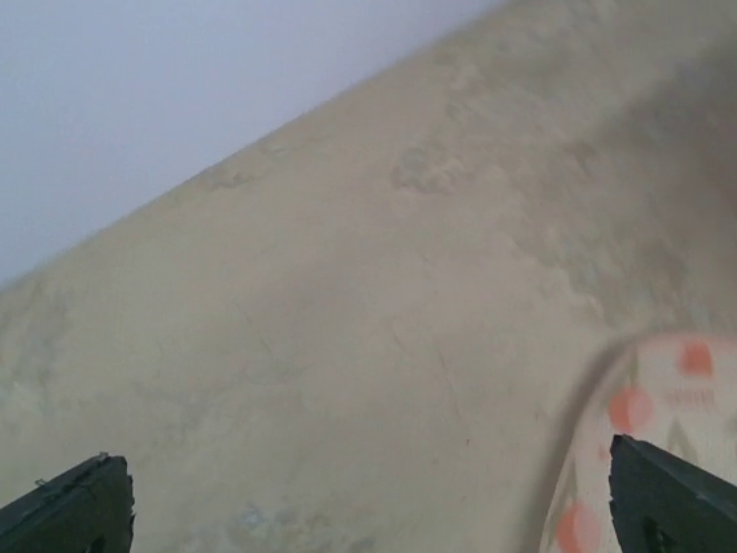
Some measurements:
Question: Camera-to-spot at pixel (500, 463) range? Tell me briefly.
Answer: 31.2 cm, roughly.

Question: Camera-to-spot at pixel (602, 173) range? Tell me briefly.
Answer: 43.2 cm, roughly.

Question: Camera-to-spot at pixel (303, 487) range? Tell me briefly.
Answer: 33.1 cm, roughly.

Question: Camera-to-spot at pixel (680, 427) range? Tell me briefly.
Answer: 26.4 cm, roughly.

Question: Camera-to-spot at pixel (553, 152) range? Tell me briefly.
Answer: 46.1 cm, roughly.

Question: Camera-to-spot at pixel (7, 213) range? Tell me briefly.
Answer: 50.2 cm, roughly.

